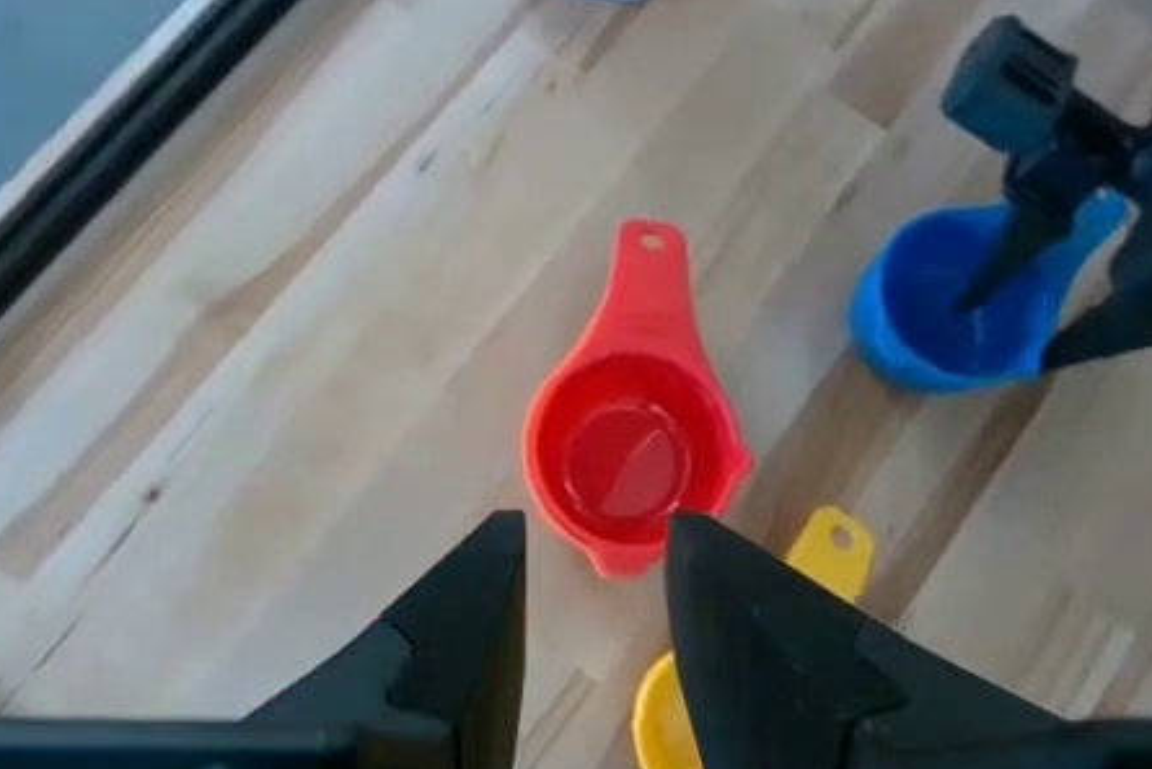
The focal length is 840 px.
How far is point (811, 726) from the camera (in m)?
0.064
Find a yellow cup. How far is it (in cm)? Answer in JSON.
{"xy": [829, 555], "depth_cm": 33.9}
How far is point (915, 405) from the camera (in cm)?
38.5
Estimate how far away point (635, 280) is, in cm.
34.0
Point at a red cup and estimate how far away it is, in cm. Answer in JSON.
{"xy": [635, 451], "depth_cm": 36.6}
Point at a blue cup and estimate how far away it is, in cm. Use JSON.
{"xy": [894, 330], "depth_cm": 34.4}
